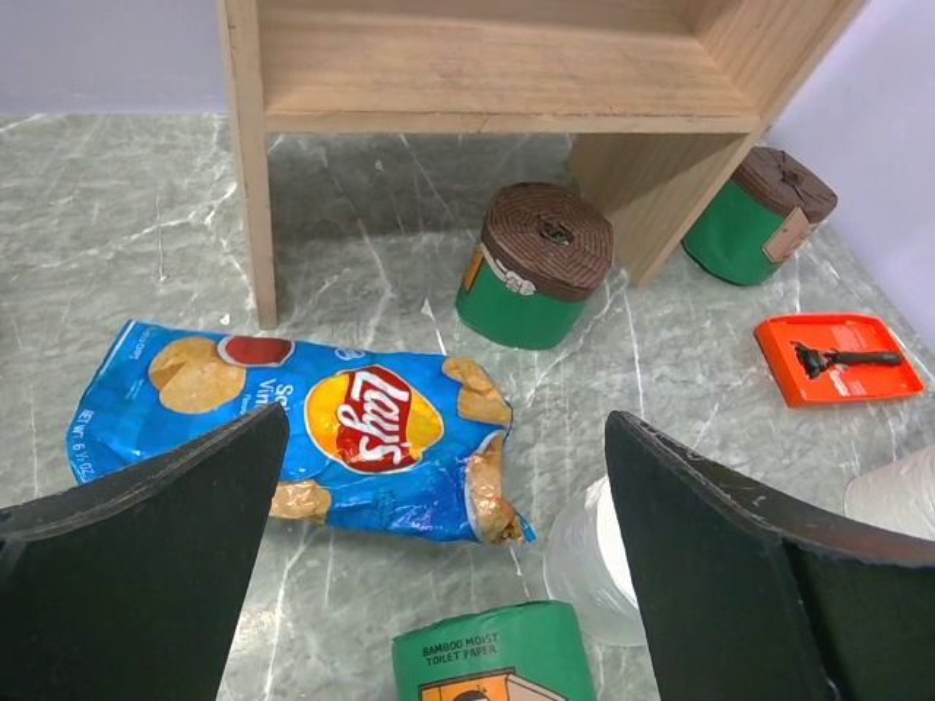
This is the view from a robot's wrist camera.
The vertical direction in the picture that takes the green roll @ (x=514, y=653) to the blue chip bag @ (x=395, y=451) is up.
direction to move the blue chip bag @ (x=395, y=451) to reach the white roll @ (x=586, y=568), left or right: right
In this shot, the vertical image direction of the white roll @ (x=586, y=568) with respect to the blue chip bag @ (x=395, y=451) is down.
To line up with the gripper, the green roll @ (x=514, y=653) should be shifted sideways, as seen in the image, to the left.
